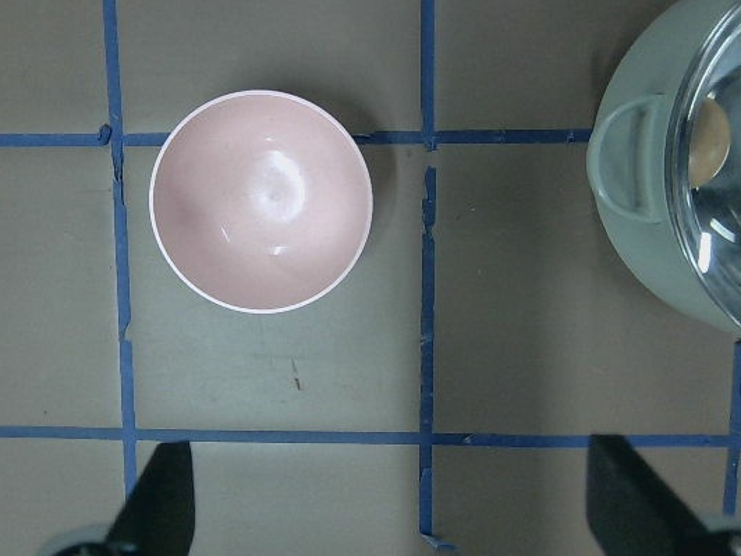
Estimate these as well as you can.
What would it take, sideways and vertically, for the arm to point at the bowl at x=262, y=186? left: 6.8 centimeters and up: 5.1 centimeters
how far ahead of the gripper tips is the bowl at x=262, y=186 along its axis 33.6 centimeters
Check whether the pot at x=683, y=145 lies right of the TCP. yes
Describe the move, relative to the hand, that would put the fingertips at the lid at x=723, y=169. right: 25.2 centimeters, up: 6.5 centimeters and forward: 28.6 centimeters
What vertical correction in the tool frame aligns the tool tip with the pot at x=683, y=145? up: 8.0 centimeters
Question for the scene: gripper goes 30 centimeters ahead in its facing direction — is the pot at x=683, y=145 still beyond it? no
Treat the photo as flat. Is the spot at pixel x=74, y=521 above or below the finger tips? below
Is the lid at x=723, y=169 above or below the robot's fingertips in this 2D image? above
